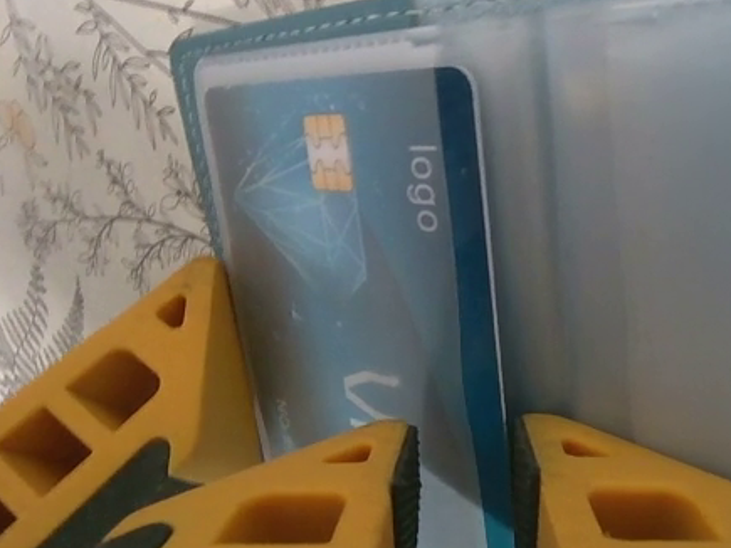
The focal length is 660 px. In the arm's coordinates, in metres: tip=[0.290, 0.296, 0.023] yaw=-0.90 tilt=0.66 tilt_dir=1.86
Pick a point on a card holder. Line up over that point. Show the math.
Card holder: at (311, 27)
Going straight down, the gripper lands at: (468, 448)
Gap right in the picture ≈ -0.032 m
Gap up in the picture ≈ 0.059 m
Picture right, in the arm's axes = (cos(yaw), sin(yaw)) = (cos(-0.90), sin(-0.90)) = (0.622, -0.783)
Picture up, in the arm's axes = (-sin(yaw), cos(yaw)) = (0.783, 0.622)
Move = gap right * picture right + gap up * picture up = -0.032 * (0.622, -0.783) + 0.059 * (0.783, 0.622) = (0.026, 0.062) m
Target = tip + move = (0.290, 0.296) + (0.026, 0.062) = (0.316, 0.358) m
Length of the move = sqrt(0.026^2 + 0.062^2) = 0.067 m
Already lined up (within 0.02 m)? 0.067 >= 0.02, so no
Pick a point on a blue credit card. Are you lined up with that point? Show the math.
Blue credit card: at (362, 263)
Going straight down, the gripper lands at: (468, 448)
Gap right in the picture ≈ -0.018 m
Gap up in the picture ≈ 0.024 m
Picture right, in the arm's axes = (cos(yaw), sin(yaw)) = (cos(-0.90), sin(-0.90)) = (0.622, -0.783)
Picture up, in the arm's axes = (-sin(yaw), cos(yaw)) = (0.783, 0.622)
Move = gap right * picture right + gap up * picture up = -0.018 * (0.622, -0.783) + 0.024 * (0.783, 0.622) = (0.008, 0.029) m
Target = tip + move = (0.290, 0.296) + (0.008, 0.029) = (0.298, 0.325) m
Length of the move = sqrt(0.008^2 + 0.029^2) = 0.030 m
Lined up (within 0.02 m)? 0.030 >= 0.02, so no
